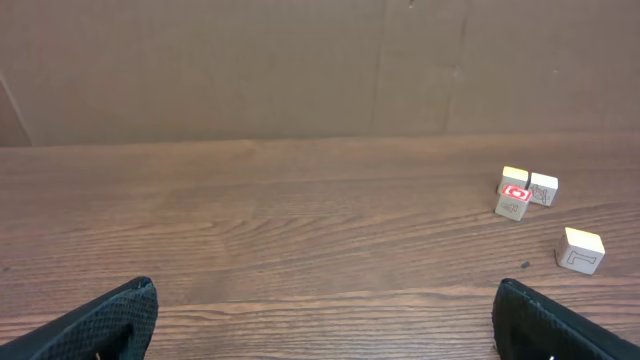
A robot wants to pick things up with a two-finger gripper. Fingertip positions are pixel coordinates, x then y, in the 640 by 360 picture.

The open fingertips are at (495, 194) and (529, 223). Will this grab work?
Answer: Yes

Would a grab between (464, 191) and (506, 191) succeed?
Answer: No

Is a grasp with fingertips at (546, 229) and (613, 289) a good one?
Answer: Yes

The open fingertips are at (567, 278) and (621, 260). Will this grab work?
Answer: No

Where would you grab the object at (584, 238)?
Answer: [[545, 248], [606, 264]]

